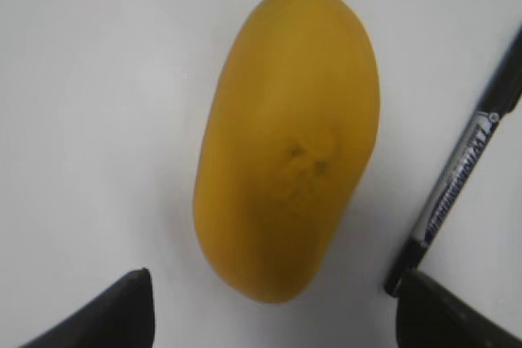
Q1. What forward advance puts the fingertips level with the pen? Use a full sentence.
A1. The approach depth from the fingertips to the pen is about 3.6 in.

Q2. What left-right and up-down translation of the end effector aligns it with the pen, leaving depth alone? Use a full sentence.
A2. Aligning the claw with the pen in the gripper's own frame takes 4.0 in right and 2.0 in up.

